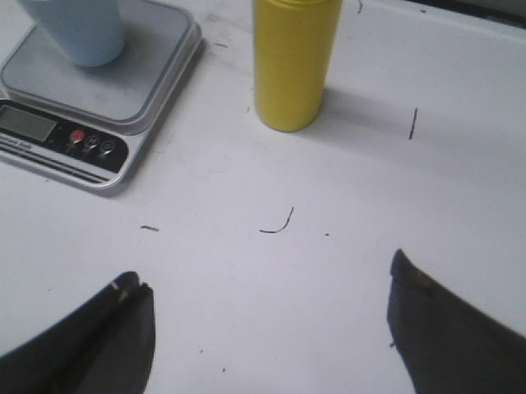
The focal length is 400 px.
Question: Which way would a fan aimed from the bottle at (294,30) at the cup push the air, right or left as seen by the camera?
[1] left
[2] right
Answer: [1]

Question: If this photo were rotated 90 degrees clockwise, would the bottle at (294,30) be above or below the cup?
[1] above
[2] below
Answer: [2]

